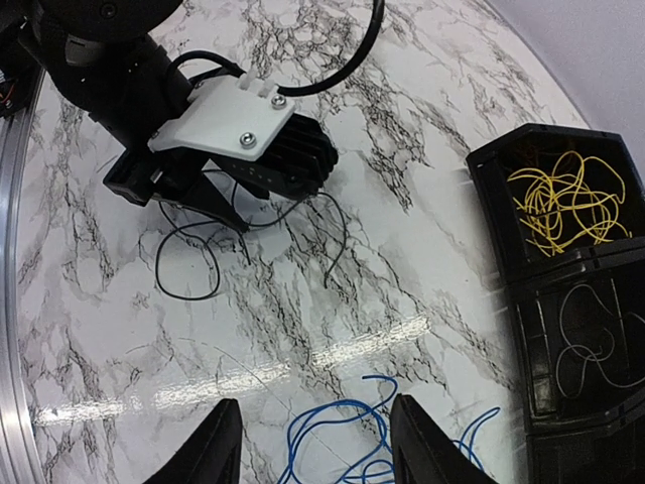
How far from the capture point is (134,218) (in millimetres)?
282

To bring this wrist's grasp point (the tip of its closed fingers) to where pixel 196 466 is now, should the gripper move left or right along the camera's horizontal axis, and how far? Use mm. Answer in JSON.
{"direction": "left", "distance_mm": 26}

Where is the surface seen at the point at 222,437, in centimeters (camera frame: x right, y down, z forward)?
(-2.3, 5.0, 7.7)

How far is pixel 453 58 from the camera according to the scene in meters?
0.38

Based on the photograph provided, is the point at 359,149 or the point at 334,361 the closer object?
the point at 334,361

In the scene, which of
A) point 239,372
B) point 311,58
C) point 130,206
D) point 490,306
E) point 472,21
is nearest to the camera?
point 239,372

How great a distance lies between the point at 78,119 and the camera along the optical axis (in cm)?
32.5

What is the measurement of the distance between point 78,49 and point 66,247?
234 mm

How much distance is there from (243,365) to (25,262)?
0.801 feet

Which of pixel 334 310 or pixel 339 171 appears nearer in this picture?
pixel 334 310

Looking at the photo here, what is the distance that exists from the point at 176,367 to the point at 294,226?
14.7 centimetres

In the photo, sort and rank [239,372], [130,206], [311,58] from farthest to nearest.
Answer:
[311,58], [130,206], [239,372]

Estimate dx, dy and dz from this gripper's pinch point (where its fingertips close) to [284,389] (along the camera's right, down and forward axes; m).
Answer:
(-0.023, 0.058, 0.145)

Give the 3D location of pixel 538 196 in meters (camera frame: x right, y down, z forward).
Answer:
(0.223, -0.043, 0.294)

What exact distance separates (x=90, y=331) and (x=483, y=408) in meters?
0.33

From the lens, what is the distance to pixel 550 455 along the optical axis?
0.18 meters

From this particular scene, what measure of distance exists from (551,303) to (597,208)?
13.0 cm

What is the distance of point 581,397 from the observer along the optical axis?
213mm

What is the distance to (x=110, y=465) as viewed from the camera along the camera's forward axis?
0.21 meters

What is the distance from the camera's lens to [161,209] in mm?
286

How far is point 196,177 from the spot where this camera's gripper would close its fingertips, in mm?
151

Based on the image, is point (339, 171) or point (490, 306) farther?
point (339, 171)

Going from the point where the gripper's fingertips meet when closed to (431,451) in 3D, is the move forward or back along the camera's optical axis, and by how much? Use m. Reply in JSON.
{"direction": "back", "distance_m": 0.030}

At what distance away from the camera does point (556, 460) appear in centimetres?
17.8

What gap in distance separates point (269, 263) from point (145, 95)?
0.520 ft

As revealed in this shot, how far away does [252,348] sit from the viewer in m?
0.25

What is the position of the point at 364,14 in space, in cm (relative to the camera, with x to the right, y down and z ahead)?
(6.8, -30.3, 40.0)
